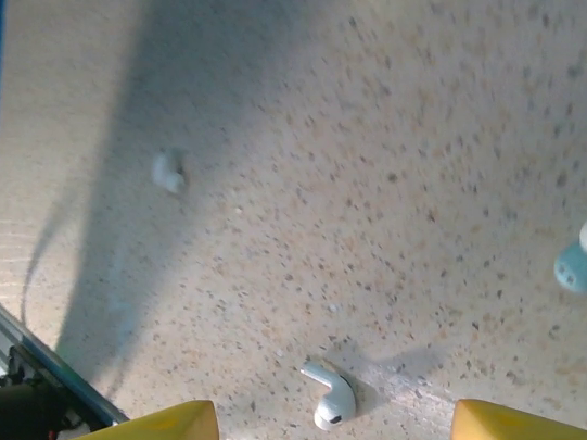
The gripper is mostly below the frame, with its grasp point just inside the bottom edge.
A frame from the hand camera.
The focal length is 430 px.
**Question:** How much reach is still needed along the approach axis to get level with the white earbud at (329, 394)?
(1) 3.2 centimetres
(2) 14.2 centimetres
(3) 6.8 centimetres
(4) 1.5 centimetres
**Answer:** 3

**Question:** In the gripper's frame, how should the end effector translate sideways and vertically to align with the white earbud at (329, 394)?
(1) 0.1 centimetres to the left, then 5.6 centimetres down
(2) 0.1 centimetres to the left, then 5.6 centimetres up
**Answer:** 1

